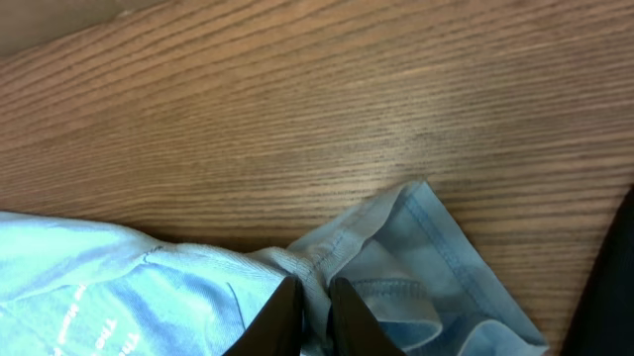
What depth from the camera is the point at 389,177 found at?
16.6 cm

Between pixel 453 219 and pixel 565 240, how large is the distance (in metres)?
0.05

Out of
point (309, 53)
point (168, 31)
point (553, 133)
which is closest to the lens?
point (553, 133)

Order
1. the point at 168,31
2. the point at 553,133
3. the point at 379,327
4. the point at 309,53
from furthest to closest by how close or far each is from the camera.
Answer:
1. the point at 168,31
2. the point at 309,53
3. the point at 553,133
4. the point at 379,327

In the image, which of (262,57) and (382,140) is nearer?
(382,140)

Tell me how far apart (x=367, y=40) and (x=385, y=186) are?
8.0 cm

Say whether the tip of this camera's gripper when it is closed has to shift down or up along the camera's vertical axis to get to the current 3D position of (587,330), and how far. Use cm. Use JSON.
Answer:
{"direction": "down", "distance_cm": 3.1}

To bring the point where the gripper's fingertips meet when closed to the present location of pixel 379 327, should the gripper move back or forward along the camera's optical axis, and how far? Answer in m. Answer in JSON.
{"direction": "back", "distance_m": 0.032}

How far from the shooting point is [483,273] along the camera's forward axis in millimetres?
149

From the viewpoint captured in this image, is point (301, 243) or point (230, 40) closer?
point (301, 243)

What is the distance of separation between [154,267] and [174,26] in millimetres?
157

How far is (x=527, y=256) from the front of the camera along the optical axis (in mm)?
146

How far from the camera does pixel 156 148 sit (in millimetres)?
209

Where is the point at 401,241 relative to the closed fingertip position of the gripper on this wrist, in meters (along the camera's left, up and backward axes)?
(-0.044, 0.003, -0.064)

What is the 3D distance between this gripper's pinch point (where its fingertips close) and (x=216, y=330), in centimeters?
11.3

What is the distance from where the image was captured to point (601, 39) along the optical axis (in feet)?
0.47

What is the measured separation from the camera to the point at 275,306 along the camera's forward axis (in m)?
0.07

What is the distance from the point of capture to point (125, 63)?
222 millimetres

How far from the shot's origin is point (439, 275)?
0.15m

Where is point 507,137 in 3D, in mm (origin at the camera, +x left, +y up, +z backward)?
(-92, 18, -151)

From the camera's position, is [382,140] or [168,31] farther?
[168,31]

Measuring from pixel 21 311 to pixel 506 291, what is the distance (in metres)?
0.32

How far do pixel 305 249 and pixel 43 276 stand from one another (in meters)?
0.20

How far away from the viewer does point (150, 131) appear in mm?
212

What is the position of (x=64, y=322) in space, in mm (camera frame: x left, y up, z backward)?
(171, -101, -219)

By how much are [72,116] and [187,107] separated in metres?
0.10

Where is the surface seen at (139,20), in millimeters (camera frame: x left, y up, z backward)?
(121, 109, -221)
